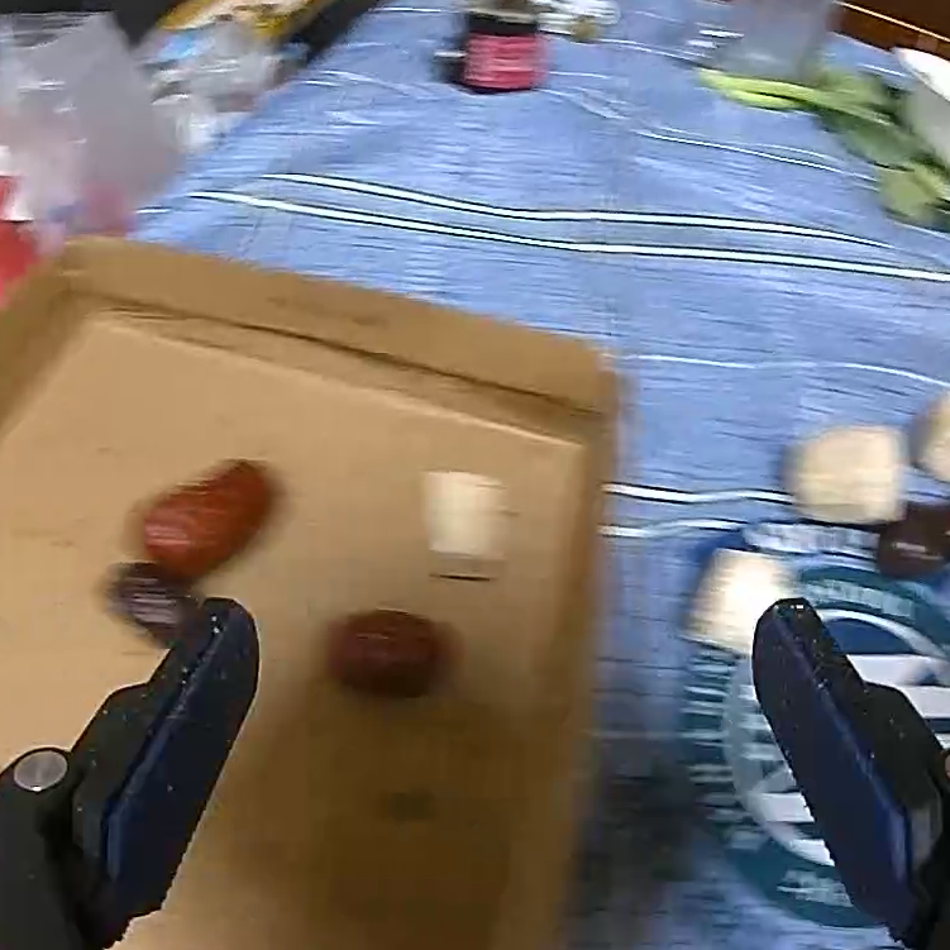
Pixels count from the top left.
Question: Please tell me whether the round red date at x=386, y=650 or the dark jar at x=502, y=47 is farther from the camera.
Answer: Between the round red date at x=386, y=650 and the dark jar at x=502, y=47, the greater distance from the camera belongs to the dark jar.

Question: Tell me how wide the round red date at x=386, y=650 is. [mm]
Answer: Edge to edge, the round red date at x=386, y=650 spans 32 mm.

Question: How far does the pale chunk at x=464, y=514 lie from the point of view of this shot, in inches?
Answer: Seen from the camera, the pale chunk at x=464, y=514 lies at a depth of 8.2 in.

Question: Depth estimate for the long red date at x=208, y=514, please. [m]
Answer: In this image, the depth of the long red date at x=208, y=514 is roughly 0.196 m.

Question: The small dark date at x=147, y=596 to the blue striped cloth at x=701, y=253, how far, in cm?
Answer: The real-world distance between the small dark date at x=147, y=596 and the blue striped cloth at x=701, y=253 is approximately 27.5 cm.

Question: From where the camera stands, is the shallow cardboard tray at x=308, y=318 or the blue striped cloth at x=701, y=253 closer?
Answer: The shallow cardboard tray at x=308, y=318 and the blue striped cloth at x=701, y=253 differ in depth, and the closer of them is the shallow cardboard tray.

